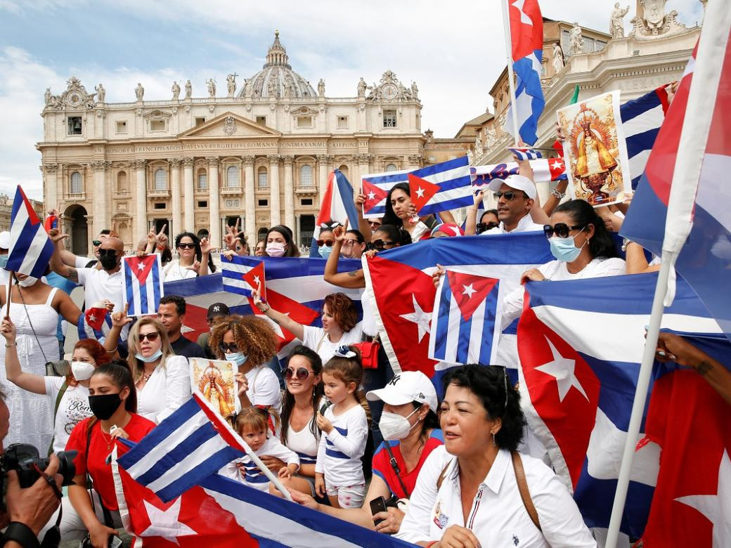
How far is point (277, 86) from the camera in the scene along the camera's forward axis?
242 feet

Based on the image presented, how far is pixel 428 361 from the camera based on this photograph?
4.39m

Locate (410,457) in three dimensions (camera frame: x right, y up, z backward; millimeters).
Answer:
(239, -971, -3060)

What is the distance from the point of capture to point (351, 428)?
11.9 feet

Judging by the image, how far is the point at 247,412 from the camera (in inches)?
144

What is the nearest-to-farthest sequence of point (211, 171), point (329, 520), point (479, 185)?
point (329, 520) < point (479, 185) < point (211, 171)

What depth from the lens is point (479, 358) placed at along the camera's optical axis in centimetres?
360

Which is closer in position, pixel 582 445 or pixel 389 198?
pixel 582 445

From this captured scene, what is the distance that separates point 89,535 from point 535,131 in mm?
4783

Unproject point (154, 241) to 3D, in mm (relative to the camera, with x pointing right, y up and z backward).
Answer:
(-2388, 369, -6553)

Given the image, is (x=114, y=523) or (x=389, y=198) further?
(x=389, y=198)

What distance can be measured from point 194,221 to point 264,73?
28650mm

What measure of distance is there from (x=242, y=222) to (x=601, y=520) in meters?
57.5

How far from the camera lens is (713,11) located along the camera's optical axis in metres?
1.50

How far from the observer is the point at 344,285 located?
16.5 feet

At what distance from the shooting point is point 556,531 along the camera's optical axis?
203 cm

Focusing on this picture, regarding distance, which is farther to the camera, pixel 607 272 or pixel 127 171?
pixel 127 171

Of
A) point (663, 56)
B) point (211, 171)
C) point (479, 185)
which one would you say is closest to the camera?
point (479, 185)

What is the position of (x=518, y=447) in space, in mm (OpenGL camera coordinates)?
(752, -853, -2851)

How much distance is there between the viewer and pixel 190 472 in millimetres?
2731

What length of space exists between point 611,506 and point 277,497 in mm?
1445

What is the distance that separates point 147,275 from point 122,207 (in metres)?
58.4

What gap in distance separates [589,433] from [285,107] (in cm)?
5952
